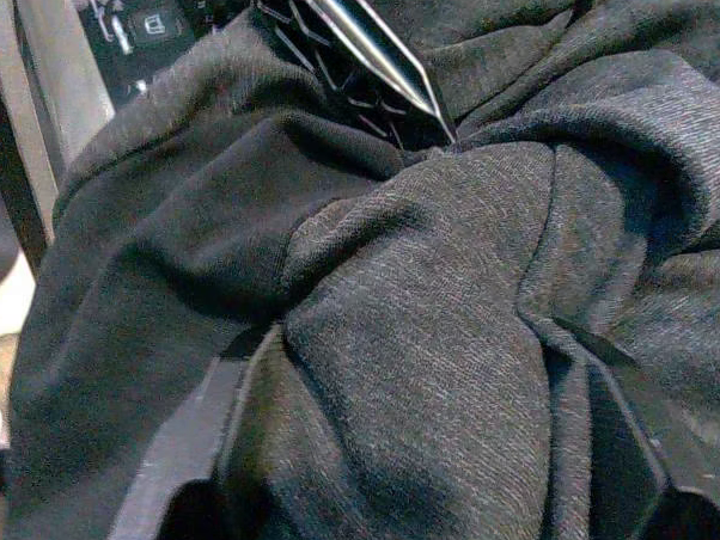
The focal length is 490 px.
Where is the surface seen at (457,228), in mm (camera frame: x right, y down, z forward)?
(18, -8, 90)

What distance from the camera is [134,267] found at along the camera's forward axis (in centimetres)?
10.4

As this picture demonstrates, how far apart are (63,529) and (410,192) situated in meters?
0.091

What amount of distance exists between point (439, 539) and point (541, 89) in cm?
11.8

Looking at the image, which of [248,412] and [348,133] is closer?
[248,412]

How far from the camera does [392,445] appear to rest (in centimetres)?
7.3

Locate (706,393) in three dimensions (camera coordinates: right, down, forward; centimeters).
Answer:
(7.8, 2.8, 10.7)

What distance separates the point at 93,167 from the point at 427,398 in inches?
3.95

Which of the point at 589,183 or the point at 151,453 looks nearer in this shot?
the point at 151,453

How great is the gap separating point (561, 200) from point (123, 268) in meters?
0.093

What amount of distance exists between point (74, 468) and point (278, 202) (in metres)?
0.070

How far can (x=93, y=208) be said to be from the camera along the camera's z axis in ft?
0.384

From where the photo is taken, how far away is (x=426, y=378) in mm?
78

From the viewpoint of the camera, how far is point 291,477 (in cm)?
8.2

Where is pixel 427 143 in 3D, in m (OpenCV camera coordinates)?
(0.018, -0.034, 0.130)

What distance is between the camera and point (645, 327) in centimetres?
10.7

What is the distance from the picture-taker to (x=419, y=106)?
12.5 cm

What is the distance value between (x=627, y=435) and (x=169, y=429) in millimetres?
70

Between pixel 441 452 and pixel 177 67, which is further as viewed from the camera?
pixel 177 67

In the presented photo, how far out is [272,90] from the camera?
0.135m

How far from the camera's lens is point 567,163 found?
0.336 feet
